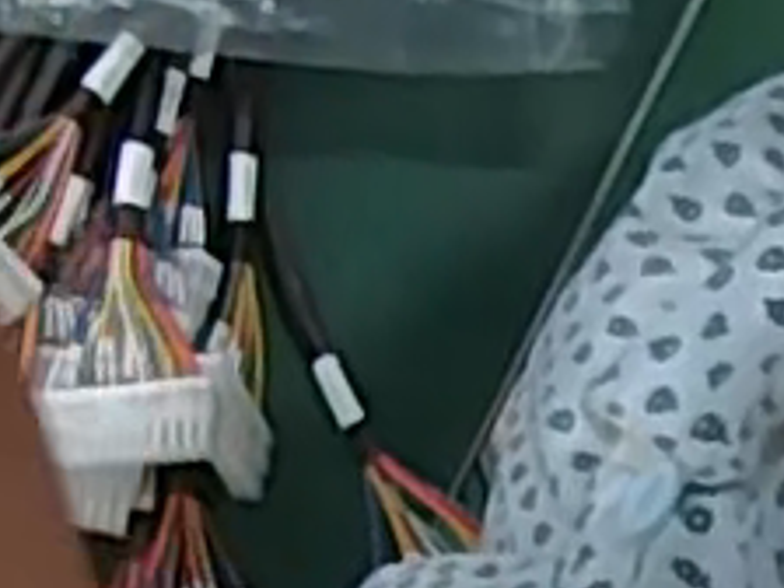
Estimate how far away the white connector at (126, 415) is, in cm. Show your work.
Endpoints: (44, 429), (214, 411)
Actual size ≈ 4.6 cm
Size in pixels = √((214 − 44)² + (429 − 411)²) = 171 px
Focal length ≈ 2070 px
Distance = focal length × actual size ÷ size in pixels = 2070 × 4.6 ÷ 171 = 55.7 cm
